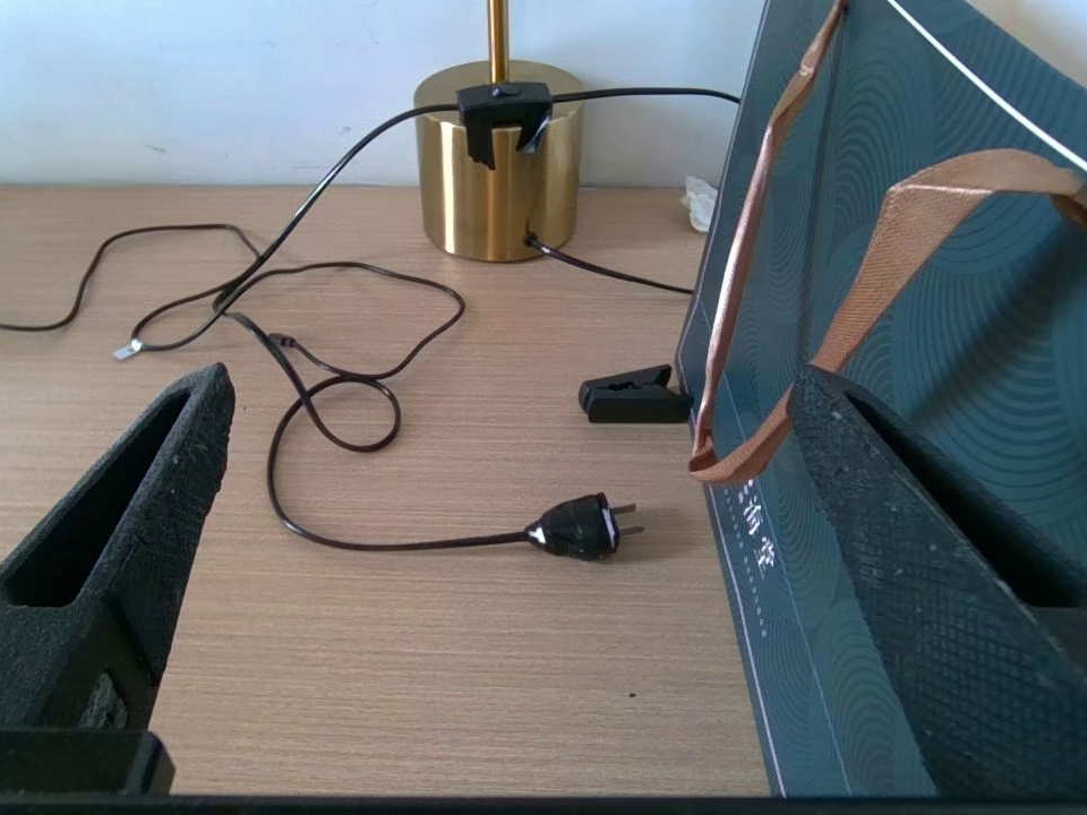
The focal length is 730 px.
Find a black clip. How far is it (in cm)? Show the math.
Pixel: (634, 397)
Endpoints: (579, 394), (686, 394)
Span in the image = 686 - 579 = 107 px
True span ≈ 6.3 cm
Distance from the camera = focal length * true span / span in the image = 730 * 6.3 / 107 = 43.0 cm
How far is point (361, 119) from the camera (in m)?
0.60
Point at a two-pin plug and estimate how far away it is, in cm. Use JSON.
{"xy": [576, 528], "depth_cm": 36.5}
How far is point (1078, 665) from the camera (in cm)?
6.6
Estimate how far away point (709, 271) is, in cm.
40.1
